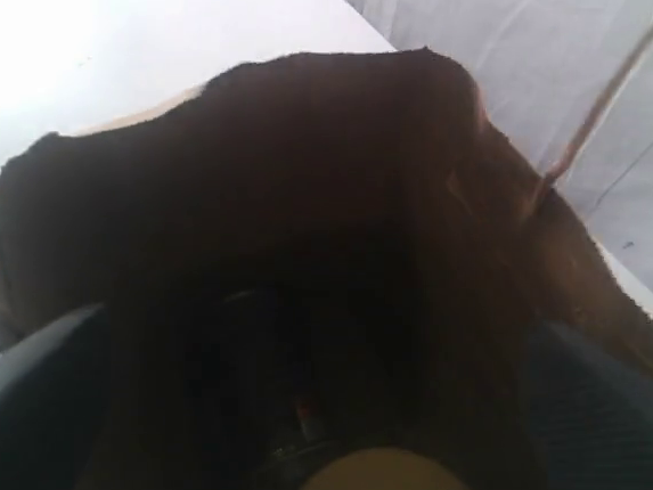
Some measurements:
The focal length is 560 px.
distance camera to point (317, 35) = 59.5 cm
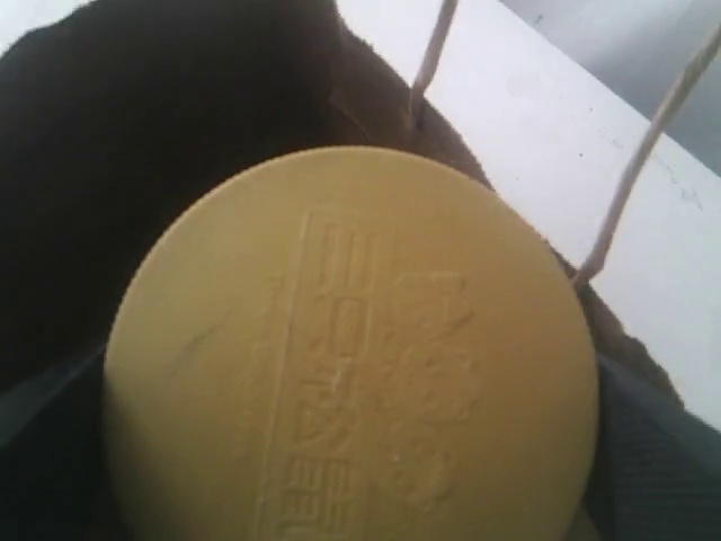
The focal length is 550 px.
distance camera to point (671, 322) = 41.6 cm
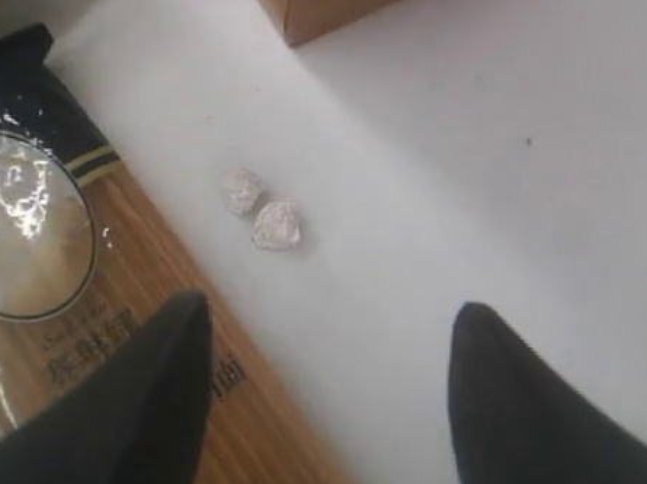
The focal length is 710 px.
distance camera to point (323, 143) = 31.0 cm
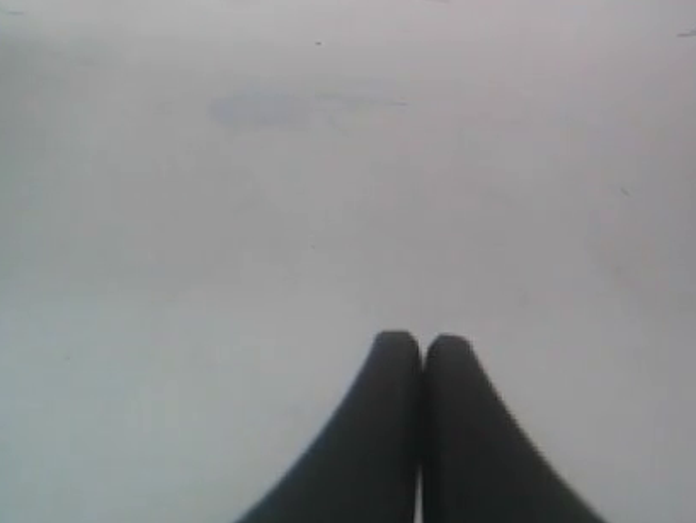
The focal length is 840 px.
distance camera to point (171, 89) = 49.3 cm
